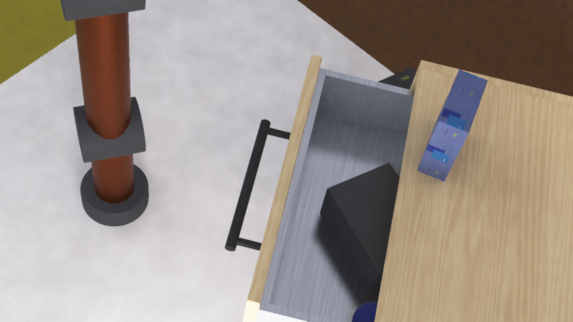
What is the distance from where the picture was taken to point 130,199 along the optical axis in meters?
1.294

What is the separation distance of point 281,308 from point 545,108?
35.7cm

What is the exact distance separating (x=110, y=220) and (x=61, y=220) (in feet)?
0.247

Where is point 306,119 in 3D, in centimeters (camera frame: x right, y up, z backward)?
(2.0, 4.3, -92.9)

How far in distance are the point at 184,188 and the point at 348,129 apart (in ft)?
1.290

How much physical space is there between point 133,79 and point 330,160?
54.1cm

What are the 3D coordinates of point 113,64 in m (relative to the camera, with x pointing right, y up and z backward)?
(-0.191, 0.107, -1.006)

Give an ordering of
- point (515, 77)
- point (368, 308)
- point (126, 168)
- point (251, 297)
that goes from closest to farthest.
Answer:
point (251, 297)
point (368, 308)
point (126, 168)
point (515, 77)

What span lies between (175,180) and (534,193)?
61.8 centimetres

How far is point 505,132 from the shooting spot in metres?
0.932

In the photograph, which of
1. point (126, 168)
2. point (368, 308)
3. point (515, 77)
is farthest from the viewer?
point (515, 77)

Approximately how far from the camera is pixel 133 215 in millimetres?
1296

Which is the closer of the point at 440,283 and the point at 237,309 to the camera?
the point at 440,283

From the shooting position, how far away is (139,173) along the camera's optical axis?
4.325ft

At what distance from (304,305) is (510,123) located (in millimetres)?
281

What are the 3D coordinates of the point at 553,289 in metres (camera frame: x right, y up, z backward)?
(0.246, -0.119, -0.842)

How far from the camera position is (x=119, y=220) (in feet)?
4.230

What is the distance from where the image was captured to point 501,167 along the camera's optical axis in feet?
2.981

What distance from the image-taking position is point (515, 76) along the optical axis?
66.18 inches

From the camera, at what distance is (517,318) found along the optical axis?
2.696 ft

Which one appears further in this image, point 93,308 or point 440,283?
point 93,308

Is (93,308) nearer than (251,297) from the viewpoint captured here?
No

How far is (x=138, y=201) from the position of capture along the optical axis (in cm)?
129.4
